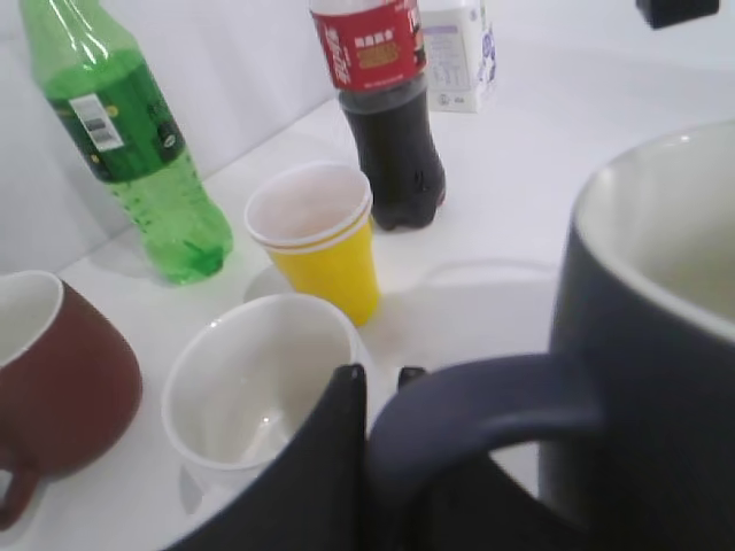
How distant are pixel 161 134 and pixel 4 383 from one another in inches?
6.42

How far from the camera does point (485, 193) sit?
0.414 metres

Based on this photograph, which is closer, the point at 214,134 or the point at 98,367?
the point at 98,367

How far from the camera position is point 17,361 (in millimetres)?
266

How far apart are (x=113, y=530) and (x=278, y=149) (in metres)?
0.345

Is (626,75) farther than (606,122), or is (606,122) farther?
(626,75)

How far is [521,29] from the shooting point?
1.974 ft

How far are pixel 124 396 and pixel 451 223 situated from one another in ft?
0.766

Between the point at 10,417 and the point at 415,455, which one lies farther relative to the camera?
the point at 10,417

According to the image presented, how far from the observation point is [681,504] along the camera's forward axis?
7.1cm

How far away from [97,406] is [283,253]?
127mm

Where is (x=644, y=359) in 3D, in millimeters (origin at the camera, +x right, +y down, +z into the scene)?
(35, 13, 71)

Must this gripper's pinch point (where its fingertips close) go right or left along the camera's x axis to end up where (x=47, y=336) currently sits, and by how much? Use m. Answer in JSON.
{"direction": "left", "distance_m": 0.157}

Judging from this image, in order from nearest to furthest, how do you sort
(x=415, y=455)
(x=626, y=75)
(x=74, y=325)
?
(x=415, y=455) < (x=74, y=325) < (x=626, y=75)

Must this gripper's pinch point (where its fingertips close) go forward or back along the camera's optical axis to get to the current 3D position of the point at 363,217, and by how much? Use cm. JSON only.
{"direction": "forward", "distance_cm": 17.8}

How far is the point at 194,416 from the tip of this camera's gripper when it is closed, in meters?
0.136

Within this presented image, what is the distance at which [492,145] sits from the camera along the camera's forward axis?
45.9 centimetres

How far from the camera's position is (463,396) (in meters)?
0.077

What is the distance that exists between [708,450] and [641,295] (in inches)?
0.76

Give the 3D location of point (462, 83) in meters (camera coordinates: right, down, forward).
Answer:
(0.082, -0.150, 0.491)

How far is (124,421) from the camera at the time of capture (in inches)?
12.55

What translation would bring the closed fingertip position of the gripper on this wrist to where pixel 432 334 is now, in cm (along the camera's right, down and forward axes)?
(3.5, 1.4, 20.7)

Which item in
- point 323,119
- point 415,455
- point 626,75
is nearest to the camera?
point 415,455

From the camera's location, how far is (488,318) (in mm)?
327

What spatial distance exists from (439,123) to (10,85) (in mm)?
331

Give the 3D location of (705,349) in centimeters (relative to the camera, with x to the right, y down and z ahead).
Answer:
(3.8, 1.1, 6.4)

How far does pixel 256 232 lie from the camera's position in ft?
0.995
